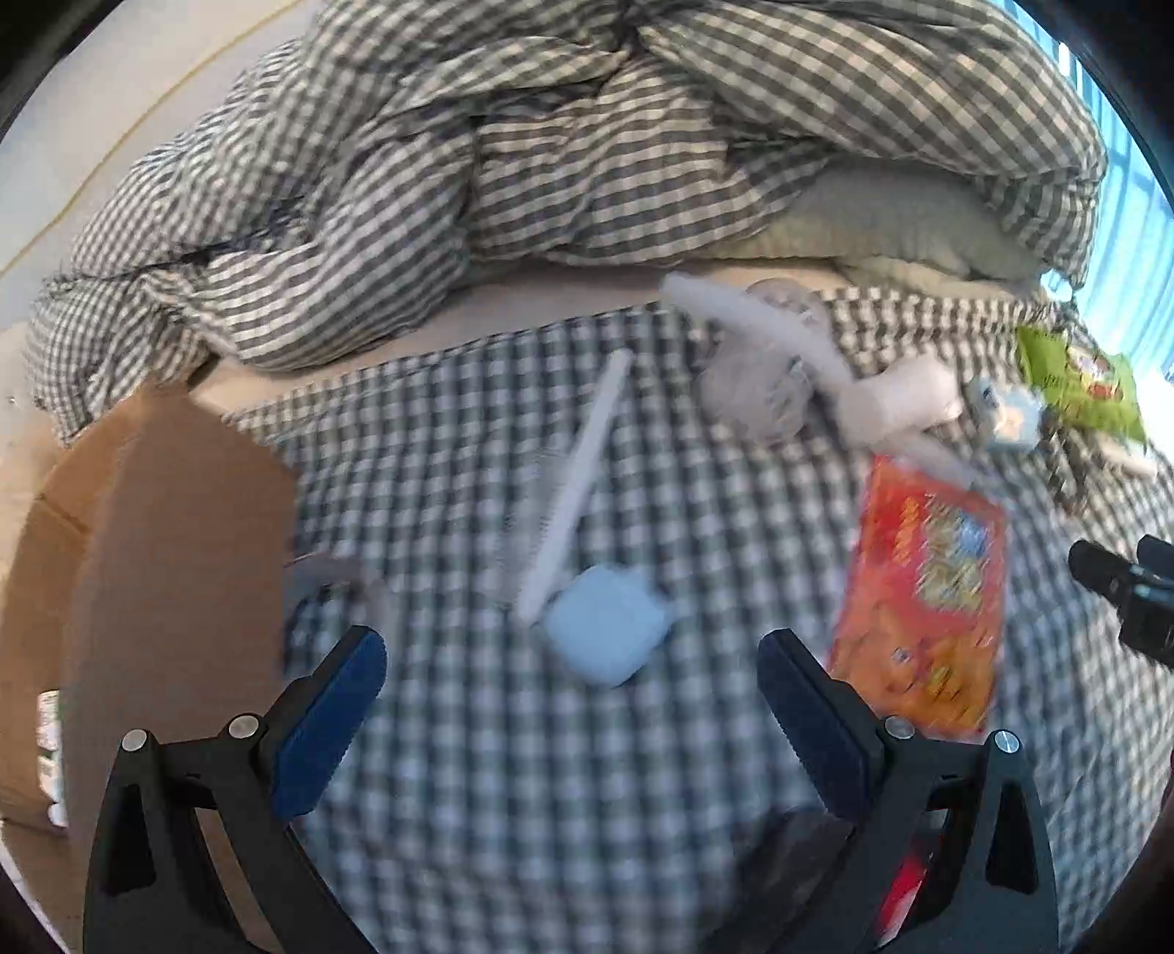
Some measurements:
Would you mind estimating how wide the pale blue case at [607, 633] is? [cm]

Best guess: 5.0 cm.

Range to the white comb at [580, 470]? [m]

Close to 0.241 m.

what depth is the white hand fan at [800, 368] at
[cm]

Roughly 19.9 cm.

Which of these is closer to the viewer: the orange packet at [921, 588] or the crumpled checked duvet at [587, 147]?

The orange packet, by the look of it.

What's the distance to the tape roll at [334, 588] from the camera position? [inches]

Roughly 8.9 in.

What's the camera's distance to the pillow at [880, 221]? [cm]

23.1 cm, roughly.

